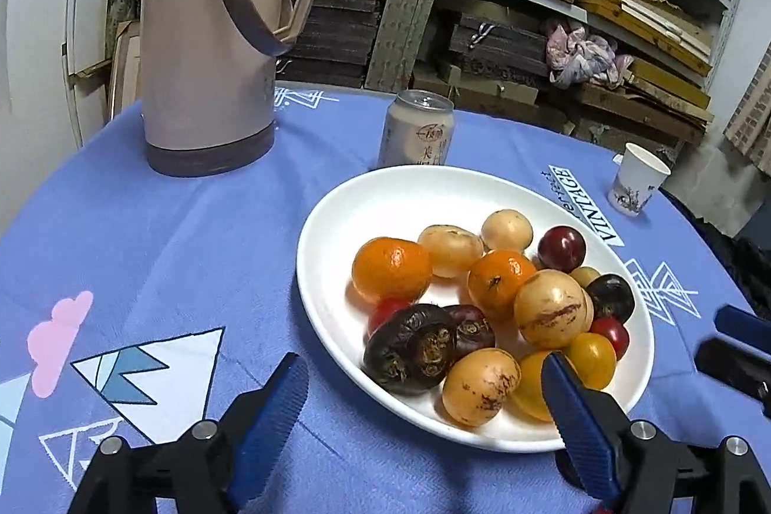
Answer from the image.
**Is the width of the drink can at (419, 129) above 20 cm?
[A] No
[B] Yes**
A

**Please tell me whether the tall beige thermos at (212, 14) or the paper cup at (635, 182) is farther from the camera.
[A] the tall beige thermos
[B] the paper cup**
B

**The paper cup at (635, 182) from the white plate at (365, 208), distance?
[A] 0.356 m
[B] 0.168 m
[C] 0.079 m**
A

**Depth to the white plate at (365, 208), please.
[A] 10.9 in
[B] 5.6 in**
A

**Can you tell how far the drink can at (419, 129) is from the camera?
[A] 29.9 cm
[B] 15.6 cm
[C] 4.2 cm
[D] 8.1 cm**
A

